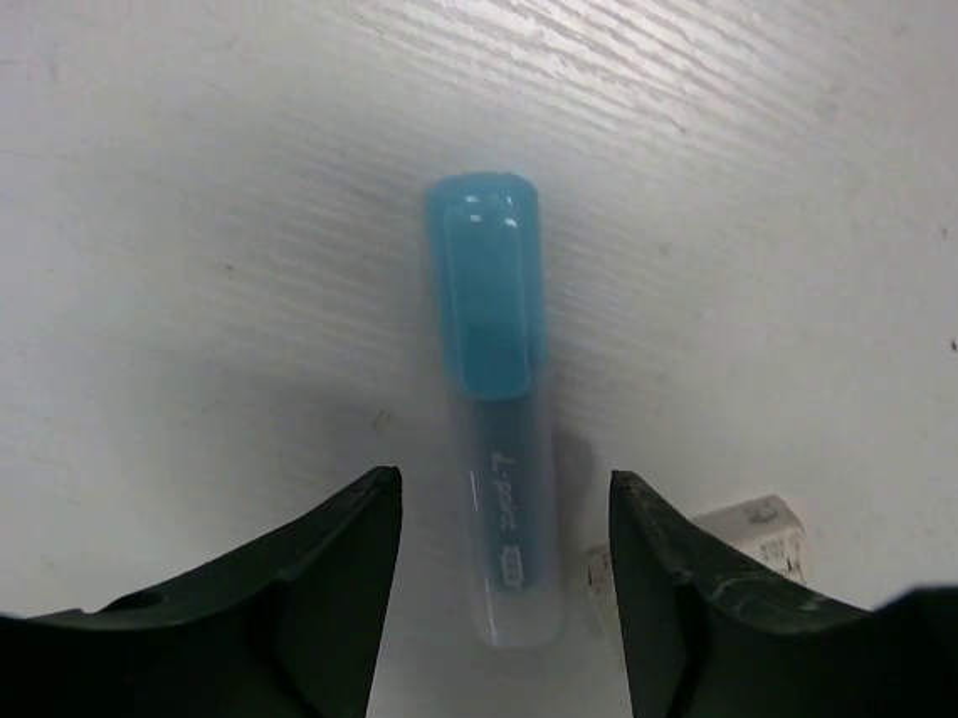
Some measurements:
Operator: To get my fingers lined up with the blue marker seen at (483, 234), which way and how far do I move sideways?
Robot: left: 0.003 metres
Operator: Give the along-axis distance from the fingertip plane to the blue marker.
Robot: 0.028 metres
